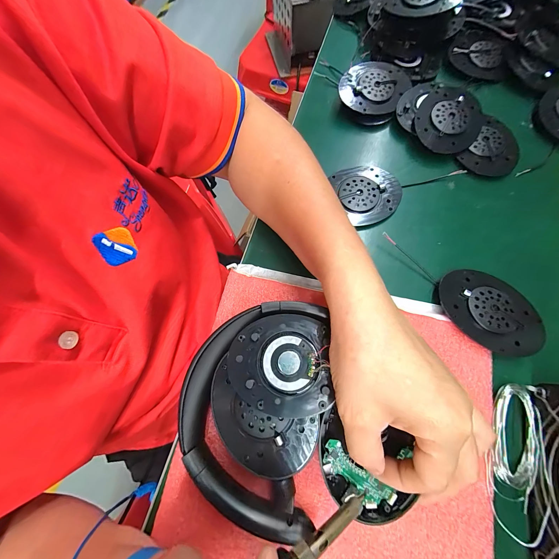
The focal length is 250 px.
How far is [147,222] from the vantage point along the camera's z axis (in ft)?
0.658

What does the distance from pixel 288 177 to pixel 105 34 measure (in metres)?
0.130

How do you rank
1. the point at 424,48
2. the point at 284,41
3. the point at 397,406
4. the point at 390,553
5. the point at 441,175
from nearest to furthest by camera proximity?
1. the point at 397,406
2. the point at 390,553
3. the point at 441,175
4. the point at 424,48
5. the point at 284,41

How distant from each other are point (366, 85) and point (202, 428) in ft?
1.245

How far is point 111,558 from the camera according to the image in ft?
0.528

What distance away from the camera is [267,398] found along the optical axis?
0.579ft

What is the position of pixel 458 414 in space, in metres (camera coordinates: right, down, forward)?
(0.089, 0.067, 0.126)

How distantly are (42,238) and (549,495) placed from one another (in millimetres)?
359

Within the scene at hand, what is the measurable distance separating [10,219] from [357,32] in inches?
17.62

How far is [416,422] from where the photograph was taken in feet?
0.421

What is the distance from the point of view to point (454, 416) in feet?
0.410

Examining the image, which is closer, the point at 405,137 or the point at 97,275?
the point at 97,275

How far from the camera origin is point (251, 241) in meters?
0.263

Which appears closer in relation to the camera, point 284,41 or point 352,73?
point 352,73

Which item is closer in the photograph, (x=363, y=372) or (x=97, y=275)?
(x=363, y=372)

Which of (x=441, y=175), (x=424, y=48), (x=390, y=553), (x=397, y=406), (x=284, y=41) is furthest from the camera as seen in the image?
(x=284, y=41)

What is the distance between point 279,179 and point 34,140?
143mm

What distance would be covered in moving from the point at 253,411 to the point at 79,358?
0.130 m

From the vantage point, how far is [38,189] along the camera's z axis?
0.137 metres

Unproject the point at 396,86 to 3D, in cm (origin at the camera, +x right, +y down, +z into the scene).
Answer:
(13.5, -22.3, 29.4)

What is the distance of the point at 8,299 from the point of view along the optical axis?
0.137 metres

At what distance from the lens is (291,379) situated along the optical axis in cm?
17.8

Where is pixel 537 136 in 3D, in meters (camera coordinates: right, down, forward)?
(0.288, -0.159, 0.283)
